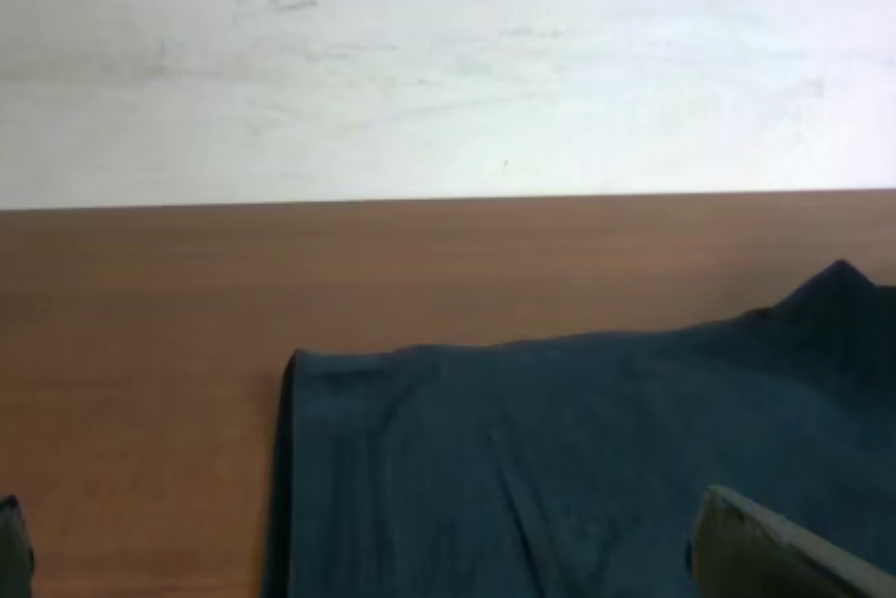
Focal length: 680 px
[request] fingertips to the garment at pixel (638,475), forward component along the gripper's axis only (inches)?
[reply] 7.3 inches
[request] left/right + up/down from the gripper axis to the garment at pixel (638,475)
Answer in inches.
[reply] right by 5.3 inches, down by 6.1 inches
